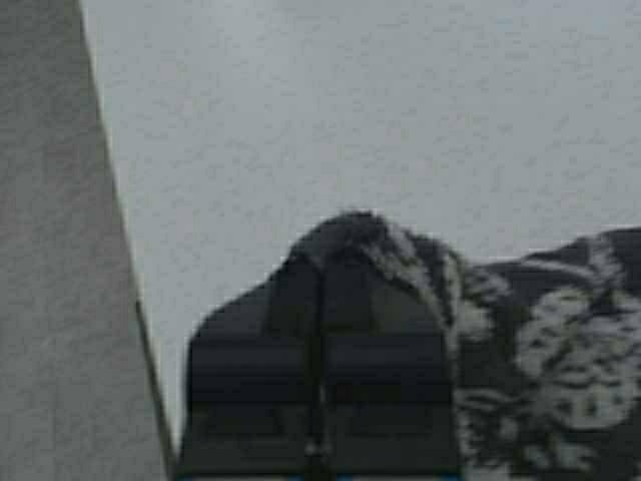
Of point column 237, row 227 and point column 145, row 150, which is a longer way from the camera?
=> point column 145, row 150
What's farther from the viewpoint: point column 494, row 462 or point column 382, row 154?
=> point column 382, row 154
Work out how far point column 41, row 283 is from the camera's viewpoint. In m, please.
=> 1.569
In this picture, how far from the camera is point column 96, row 383 in m?
=> 1.338
What's the range from the camera to point column 321, row 204 in m?
=> 0.346
I'd like to know the distance between point column 494, row 462 and point column 382, row 154. In m, please.
=> 0.188
